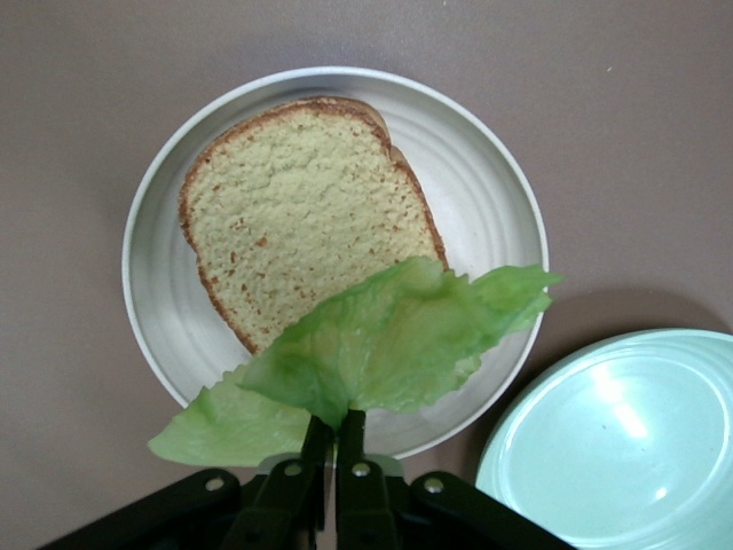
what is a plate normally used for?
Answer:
it's used for holding and serving food.
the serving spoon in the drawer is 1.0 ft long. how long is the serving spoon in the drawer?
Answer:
the serving spoon is 1.0 ft long.
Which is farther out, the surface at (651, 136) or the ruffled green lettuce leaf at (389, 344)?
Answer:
surface at (651, 136)
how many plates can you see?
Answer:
two plates
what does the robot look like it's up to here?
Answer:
it seems to be making a sandwich.
